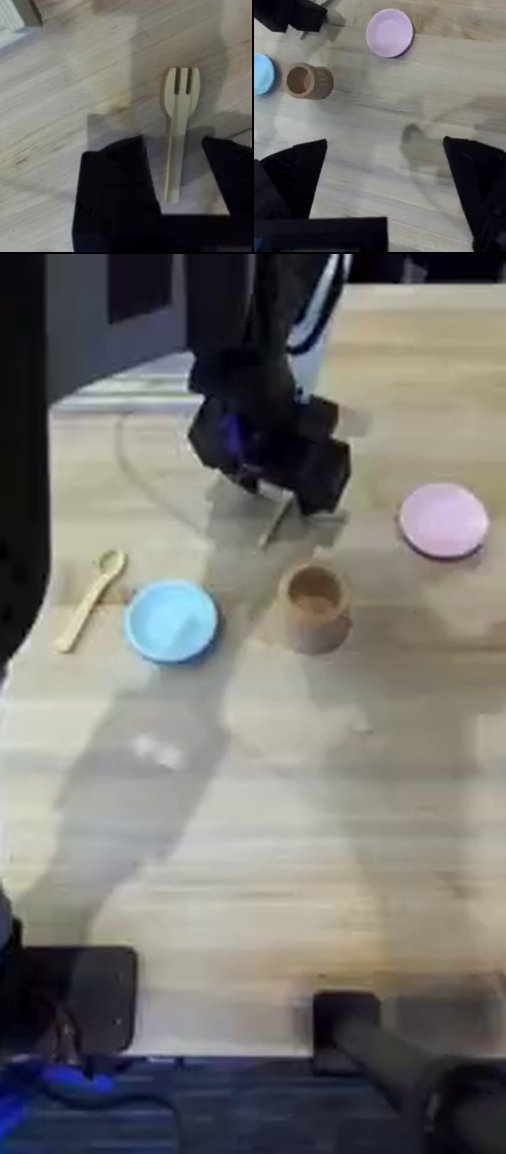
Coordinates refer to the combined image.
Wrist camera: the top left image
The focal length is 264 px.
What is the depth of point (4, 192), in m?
0.218
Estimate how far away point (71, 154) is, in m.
0.209
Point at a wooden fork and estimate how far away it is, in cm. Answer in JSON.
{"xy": [178, 121], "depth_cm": 20.3}
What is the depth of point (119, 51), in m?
0.185
